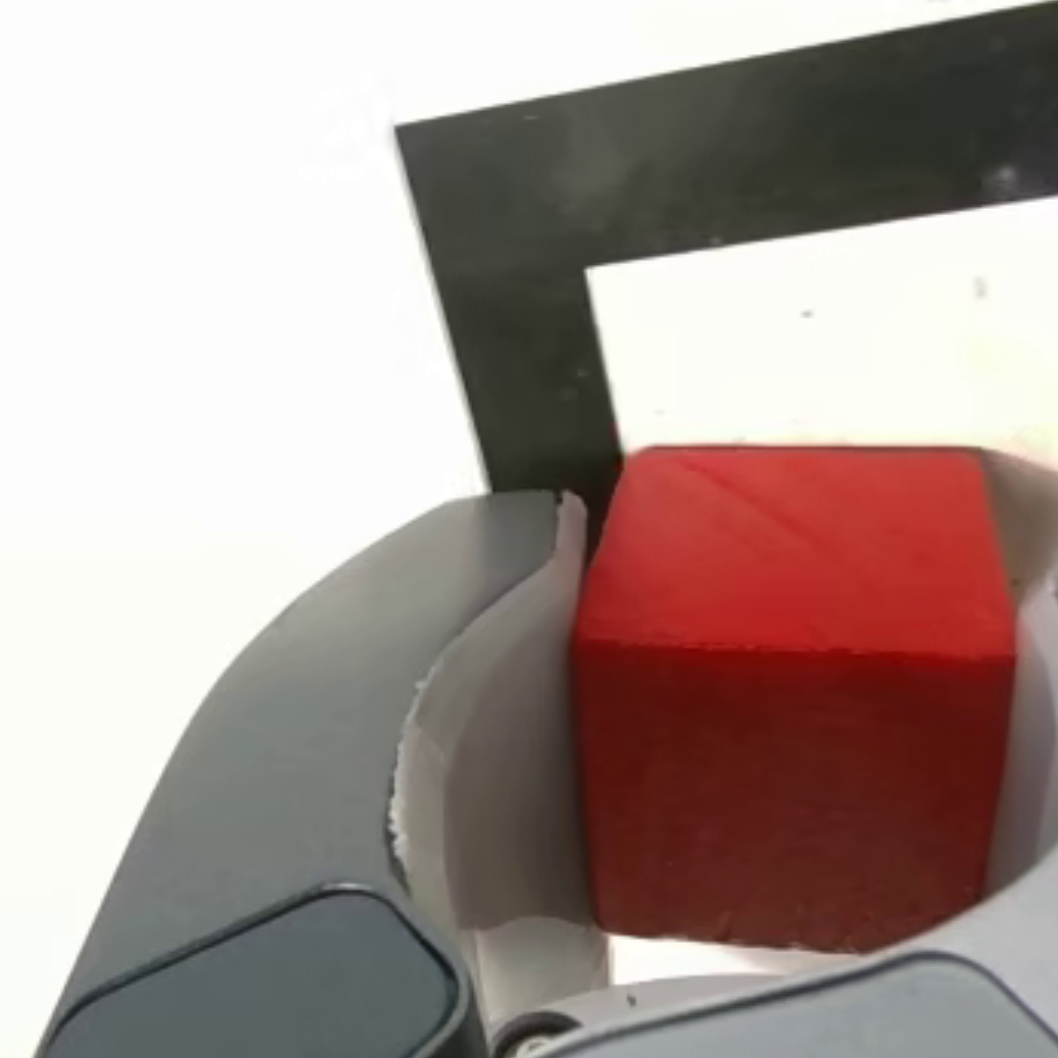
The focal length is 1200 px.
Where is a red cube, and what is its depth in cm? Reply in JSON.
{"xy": [790, 646], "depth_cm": 10.5}
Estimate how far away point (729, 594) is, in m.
0.113
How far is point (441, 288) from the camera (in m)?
0.137
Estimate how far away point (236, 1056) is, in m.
0.066
